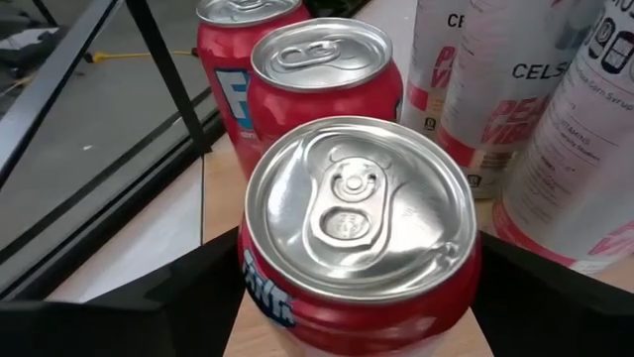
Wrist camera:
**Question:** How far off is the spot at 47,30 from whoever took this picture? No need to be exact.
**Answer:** It's roughly 242 centimeters from the lens.

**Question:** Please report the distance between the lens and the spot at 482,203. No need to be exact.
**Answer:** Estimated at 21 centimeters.

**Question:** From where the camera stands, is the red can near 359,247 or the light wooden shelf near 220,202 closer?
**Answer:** That's the red can.

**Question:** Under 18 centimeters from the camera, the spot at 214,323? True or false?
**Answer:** true

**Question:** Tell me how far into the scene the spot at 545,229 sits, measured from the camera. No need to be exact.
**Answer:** It's 14 centimeters away.

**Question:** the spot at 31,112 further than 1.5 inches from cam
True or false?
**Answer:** true

